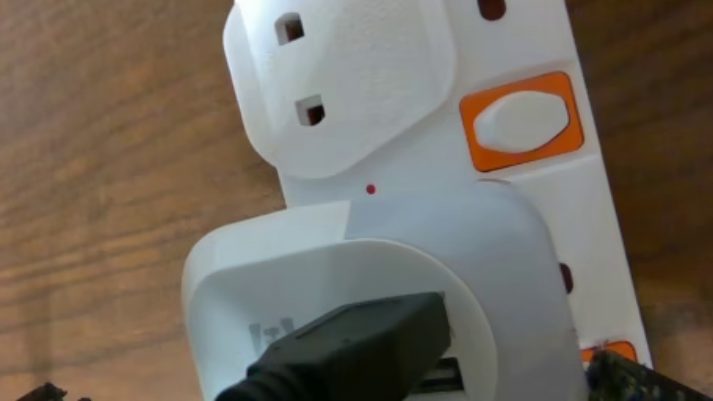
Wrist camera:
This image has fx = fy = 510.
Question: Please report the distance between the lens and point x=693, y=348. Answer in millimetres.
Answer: Around 119 mm.

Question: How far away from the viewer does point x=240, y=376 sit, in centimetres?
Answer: Roughly 8.7 cm from the viewpoint.

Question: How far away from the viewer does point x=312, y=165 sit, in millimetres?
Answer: Looks like 111 mm.

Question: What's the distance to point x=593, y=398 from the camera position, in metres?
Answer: That's 0.086 m.

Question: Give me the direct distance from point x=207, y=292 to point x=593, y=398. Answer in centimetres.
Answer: It comes to 6.8 cm.

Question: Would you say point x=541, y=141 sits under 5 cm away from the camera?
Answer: no

